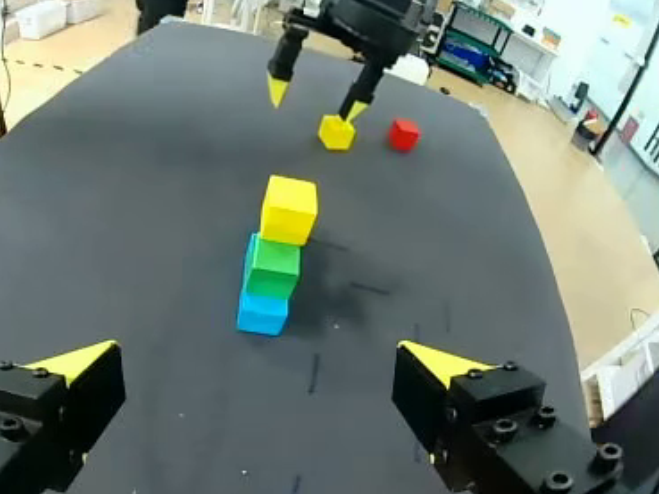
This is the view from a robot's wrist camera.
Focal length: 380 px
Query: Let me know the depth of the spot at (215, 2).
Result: Looks like 243.6 cm.
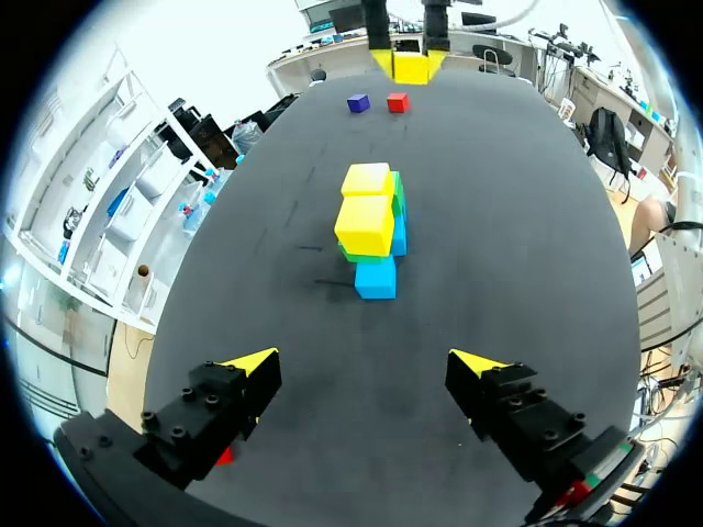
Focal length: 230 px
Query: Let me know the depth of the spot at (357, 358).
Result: Looks like 18.9 cm.
